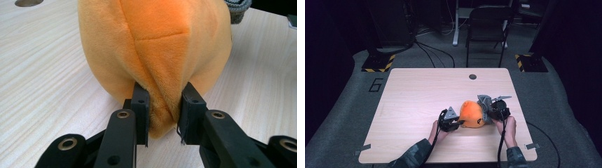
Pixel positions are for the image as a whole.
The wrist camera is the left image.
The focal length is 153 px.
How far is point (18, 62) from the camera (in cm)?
19.1
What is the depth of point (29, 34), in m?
0.229
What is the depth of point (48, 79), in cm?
17.5
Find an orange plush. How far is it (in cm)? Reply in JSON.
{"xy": [154, 52], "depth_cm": 7.2}
